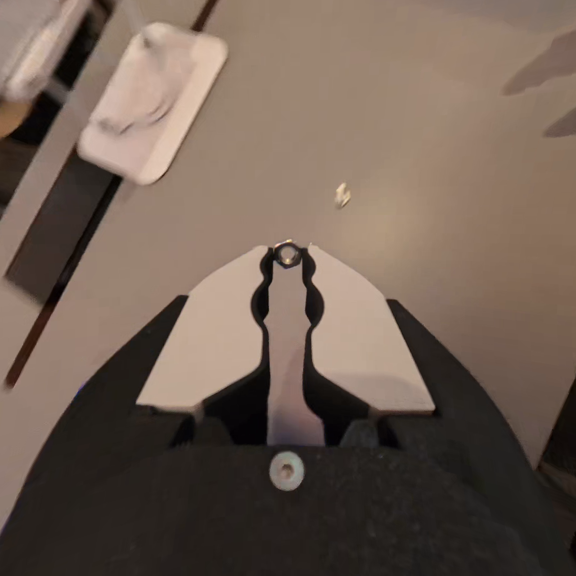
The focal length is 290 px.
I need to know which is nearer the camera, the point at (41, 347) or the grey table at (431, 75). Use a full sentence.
Of the point at (41, 347) and the grey table at (431, 75), the shallower in depth is the grey table at (431, 75).
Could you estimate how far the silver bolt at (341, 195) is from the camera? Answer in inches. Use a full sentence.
Relative to the camera, the silver bolt at (341, 195) sits at a depth of 12.9 in.
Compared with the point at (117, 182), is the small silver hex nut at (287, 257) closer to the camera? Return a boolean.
True
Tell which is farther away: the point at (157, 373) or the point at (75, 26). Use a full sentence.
Checking the point at (157, 373) against the point at (75, 26), the farther from the camera turns out to be the point at (75, 26).
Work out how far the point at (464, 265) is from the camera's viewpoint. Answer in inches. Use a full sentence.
The z-distance from the camera to the point at (464, 265) is 12.0 in.
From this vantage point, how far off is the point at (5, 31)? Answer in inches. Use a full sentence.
The point at (5, 31) is at a depth of 9.2 in.
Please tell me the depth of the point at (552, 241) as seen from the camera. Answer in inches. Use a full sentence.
The depth at the point at (552, 241) is 11.3 in.
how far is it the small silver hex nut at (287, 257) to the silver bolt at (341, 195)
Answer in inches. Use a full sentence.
A string stretched from the small silver hex nut at (287, 257) to the silver bolt at (341, 195) would measure 8.8 in.
